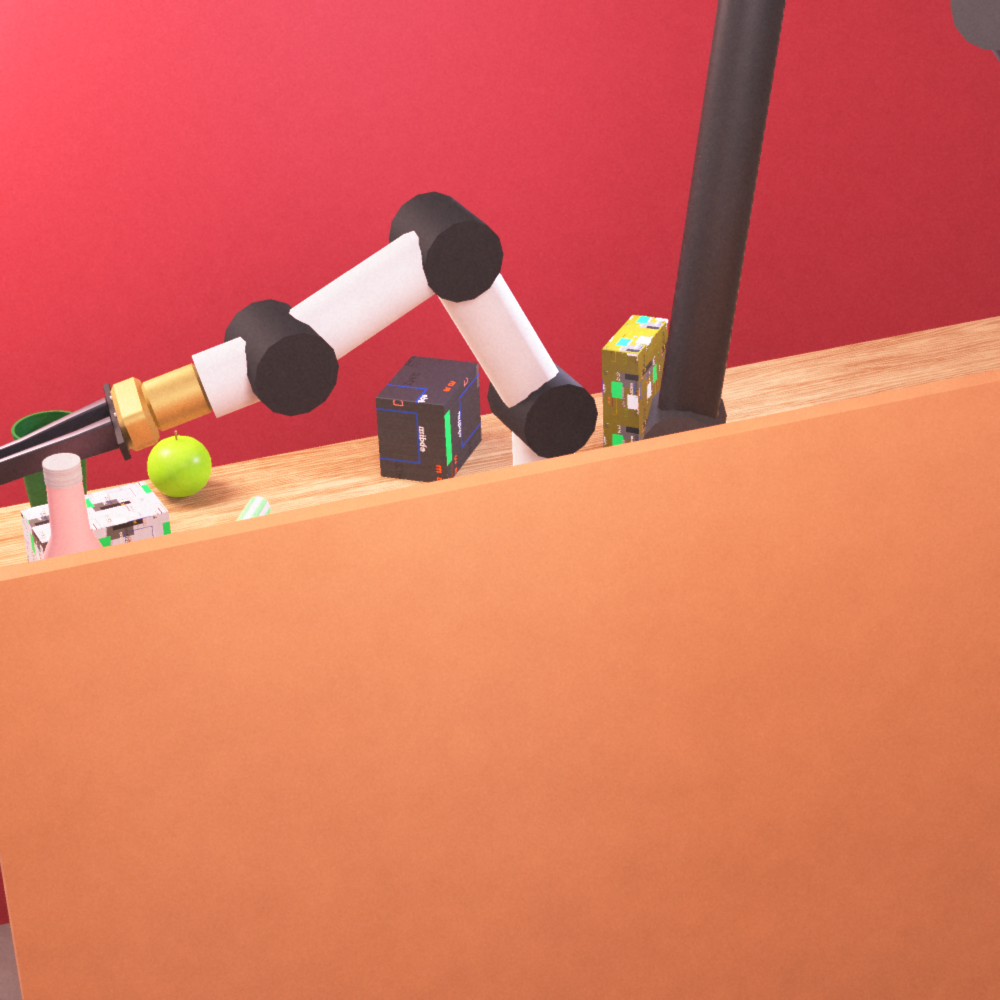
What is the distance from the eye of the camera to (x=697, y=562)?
79.18 inches

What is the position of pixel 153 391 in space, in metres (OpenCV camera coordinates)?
(-0.294, -0.092, 2.098)

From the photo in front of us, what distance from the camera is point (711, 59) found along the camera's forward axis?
2059 millimetres

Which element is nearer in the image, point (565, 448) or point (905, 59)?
point (565, 448)

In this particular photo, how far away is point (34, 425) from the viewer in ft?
8.137

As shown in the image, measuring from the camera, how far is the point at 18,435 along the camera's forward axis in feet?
8.077

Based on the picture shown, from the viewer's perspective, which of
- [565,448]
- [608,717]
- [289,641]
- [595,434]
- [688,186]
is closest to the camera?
[289,641]

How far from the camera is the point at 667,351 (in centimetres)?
219.1

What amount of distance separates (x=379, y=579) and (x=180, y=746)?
7.94 inches

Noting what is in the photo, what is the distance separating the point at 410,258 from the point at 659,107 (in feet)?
3.106

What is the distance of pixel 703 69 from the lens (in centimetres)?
302.1

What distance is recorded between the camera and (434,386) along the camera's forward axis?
8.378ft

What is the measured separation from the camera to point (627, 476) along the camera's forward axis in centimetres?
195.1

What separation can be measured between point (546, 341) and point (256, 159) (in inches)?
18.15

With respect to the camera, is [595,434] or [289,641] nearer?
[289,641]

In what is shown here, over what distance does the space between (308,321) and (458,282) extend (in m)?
0.147

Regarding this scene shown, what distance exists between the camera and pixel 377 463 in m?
2.607

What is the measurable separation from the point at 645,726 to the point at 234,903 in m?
0.370

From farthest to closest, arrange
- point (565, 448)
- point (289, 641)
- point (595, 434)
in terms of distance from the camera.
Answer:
point (595, 434)
point (565, 448)
point (289, 641)

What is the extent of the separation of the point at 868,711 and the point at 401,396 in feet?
2.112

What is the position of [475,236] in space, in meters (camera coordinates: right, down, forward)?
(-0.021, -0.231, 2.163)

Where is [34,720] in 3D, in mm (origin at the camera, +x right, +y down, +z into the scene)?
(-351, 166, 1861)
